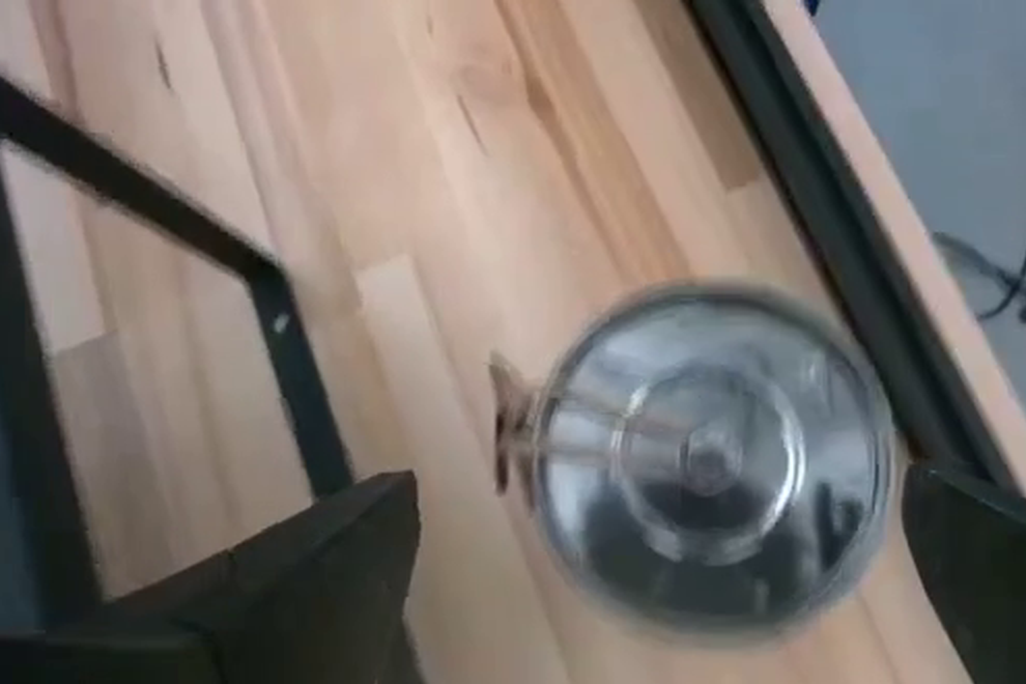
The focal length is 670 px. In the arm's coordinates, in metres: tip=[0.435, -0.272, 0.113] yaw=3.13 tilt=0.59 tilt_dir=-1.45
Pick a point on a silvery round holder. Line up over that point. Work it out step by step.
Silvery round holder: pixel (695, 446)
Spot straight below the gripper: (665, 504)
Error right in the picture ≈ 0.007 m
Error up in the picture ≈ 0.013 m
Picture right, in the arm's axes = (cos(yaw), sin(yaw)) = (cos(3.13), sin(3.13)) = (-1.000, 0.012)
Picture up, in the arm's axes = (-sin(yaw), cos(yaw)) = (-0.012, -1.000)
Move = error right · picture right + error up · picture up = 0.007 · (-1.000, 0.012) + 0.013 · (-0.012, -1.000) = (-0.007, -0.013) m
New position = tip + move = (0.435, -0.272) + (-0.007, -0.013) = (0.428, -0.285) m
Distance to move = √((-0.007)² + (-0.013)²) = 0.015 m
Already lined up (within 0.02 m)? 0.015 < 0.02, so yes
